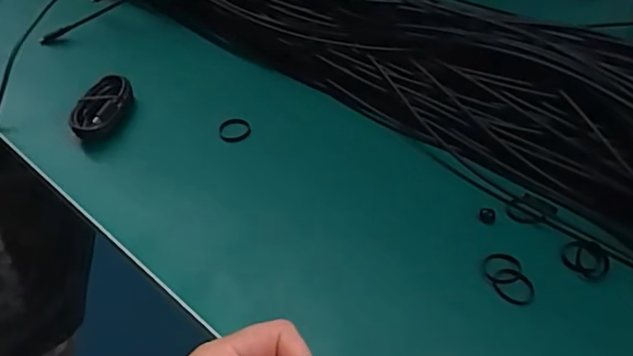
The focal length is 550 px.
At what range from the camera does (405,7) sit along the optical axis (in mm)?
469

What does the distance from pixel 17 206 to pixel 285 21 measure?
0.366 metres

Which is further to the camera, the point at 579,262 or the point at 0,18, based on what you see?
the point at 0,18

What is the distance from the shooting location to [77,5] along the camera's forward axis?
0.584m

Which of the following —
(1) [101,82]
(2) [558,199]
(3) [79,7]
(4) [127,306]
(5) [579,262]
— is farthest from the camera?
(4) [127,306]

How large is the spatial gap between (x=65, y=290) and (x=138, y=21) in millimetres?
342

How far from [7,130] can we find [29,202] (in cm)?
15.5

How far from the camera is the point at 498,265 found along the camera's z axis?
38.9cm

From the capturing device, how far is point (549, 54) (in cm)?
42.7

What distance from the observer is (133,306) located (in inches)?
33.45

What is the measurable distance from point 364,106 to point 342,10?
85 mm

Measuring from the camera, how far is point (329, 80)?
0.508 m

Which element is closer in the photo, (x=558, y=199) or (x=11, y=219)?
(x=558, y=199)

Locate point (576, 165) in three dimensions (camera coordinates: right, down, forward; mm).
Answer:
(198, -9, 422)

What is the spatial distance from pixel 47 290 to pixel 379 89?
1.490ft

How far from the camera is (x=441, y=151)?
0.469 meters

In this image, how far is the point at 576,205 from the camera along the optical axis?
422 mm

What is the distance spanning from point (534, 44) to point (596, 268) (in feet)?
0.579

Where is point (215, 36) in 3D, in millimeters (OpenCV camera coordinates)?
(-106, -148, 579)

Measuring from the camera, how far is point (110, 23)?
58.2 centimetres

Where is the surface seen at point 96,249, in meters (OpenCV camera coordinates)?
(-0.322, 0.105, 0.812)

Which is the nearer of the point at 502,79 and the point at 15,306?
the point at 502,79

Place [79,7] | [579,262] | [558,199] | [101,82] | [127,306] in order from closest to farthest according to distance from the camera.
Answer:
[579,262], [558,199], [101,82], [79,7], [127,306]
